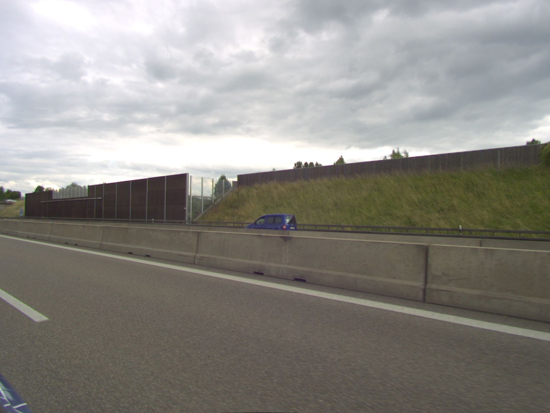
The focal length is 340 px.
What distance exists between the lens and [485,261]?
16.8ft

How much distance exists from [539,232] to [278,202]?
27.6 meters

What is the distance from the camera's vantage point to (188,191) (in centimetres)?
4472

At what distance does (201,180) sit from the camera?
4895 centimetres

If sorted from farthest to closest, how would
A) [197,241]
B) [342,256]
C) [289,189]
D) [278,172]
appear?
[278,172] > [289,189] > [197,241] > [342,256]

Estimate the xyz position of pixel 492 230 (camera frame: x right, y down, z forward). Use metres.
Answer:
(15.94, 1.69, 25.69)

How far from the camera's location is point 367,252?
245 inches

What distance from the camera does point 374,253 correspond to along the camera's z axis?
6.15m

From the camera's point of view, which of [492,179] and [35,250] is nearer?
[35,250]

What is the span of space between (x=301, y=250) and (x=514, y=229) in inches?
944

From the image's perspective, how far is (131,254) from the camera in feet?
38.7

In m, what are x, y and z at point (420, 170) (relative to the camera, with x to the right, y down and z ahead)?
(15.29, -3.68, 36.64)

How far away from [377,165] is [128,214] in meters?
38.6

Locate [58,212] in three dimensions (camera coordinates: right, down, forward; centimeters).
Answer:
(-4831, 123, 7486)

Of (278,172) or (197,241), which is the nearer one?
(197,241)

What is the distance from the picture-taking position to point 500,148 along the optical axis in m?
32.2

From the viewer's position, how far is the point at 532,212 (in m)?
25.7

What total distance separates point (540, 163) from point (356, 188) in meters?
16.3

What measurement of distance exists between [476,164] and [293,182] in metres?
21.8

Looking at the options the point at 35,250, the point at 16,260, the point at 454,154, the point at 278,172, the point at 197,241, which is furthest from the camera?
the point at 278,172

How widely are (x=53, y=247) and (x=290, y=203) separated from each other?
98.9 ft

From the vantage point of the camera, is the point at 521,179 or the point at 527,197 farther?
the point at 521,179

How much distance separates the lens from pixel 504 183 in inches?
1191
